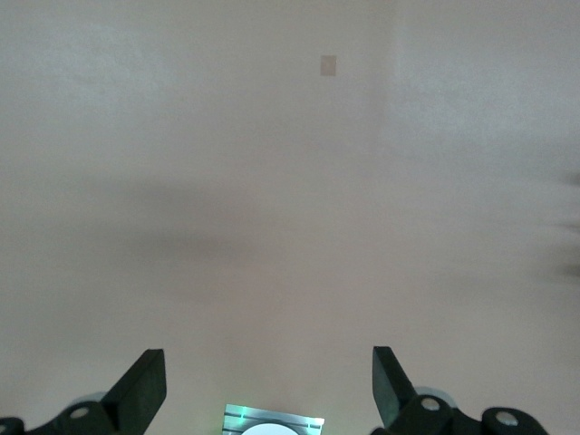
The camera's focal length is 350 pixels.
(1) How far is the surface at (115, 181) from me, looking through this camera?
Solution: about 0.597 metres
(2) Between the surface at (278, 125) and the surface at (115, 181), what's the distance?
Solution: about 0.295 metres
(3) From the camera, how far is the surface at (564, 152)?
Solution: about 0.552 metres
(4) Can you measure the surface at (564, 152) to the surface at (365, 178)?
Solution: about 0.314 metres
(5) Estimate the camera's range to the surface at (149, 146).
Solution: about 0.580 metres
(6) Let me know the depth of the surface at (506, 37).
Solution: about 0.518 metres
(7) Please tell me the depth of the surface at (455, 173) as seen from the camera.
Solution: about 0.567 metres
